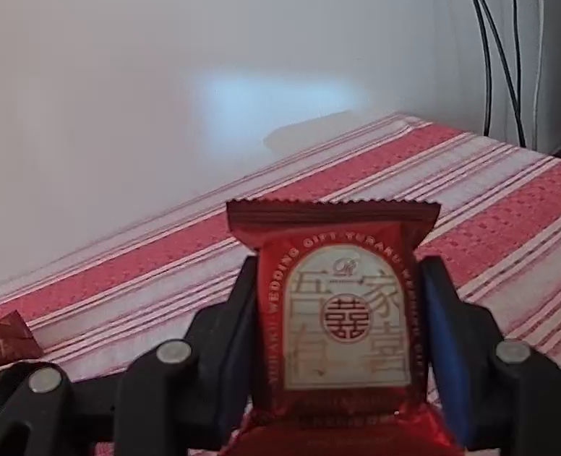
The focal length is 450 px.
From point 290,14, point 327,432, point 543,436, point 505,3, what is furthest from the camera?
point 505,3

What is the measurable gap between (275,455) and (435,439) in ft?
0.118

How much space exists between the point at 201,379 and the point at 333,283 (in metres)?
0.041

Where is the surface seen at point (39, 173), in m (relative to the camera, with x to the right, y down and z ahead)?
(-0.239, -0.044, 0.391)

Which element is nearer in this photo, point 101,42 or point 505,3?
point 101,42

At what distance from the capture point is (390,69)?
503mm

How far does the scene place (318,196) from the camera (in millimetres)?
393

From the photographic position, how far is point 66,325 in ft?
1.066

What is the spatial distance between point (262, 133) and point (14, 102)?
262 mm

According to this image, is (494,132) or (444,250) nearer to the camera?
(444,250)

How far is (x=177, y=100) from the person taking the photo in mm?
419

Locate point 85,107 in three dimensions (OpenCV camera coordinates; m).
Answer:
(-0.190, -0.107, 0.386)

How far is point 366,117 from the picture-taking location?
515mm

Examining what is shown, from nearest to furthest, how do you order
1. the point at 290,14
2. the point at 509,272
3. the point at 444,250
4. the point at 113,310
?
the point at 509,272
the point at 444,250
the point at 113,310
the point at 290,14

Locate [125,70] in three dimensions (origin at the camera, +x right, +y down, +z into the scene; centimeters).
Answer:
(-15.2, -14.3, 38.8)

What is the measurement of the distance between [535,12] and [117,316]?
0.714 meters

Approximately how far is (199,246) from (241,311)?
28.3 centimetres

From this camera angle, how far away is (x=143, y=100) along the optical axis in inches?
16.01

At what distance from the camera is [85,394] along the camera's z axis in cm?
8.1

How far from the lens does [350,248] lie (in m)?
0.112

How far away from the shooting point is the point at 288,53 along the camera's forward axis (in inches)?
17.55

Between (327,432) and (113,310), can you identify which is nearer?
(327,432)

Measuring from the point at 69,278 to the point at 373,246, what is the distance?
35.8 centimetres
